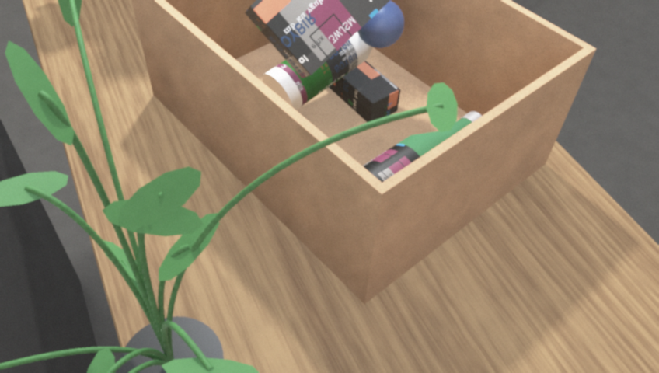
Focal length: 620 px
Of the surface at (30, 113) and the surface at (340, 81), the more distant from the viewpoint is the surface at (30, 113).
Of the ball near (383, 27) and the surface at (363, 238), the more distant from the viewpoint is the ball near (383, 27).
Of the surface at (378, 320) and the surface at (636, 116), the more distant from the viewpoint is the surface at (636, 116).
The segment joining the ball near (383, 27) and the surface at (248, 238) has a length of 28.3cm.
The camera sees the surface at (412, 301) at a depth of 62.3cm.
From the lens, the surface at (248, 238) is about 66.6cm away.
